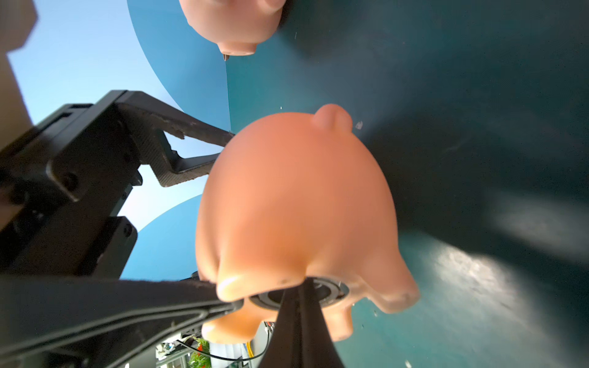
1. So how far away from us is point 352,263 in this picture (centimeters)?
7.7 cm
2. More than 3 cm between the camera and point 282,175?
yes
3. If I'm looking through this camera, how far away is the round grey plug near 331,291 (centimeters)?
8.9 cm
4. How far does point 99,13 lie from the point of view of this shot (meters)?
0.444 m
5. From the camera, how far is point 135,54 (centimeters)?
48.4 cm
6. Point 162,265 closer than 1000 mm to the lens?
yes
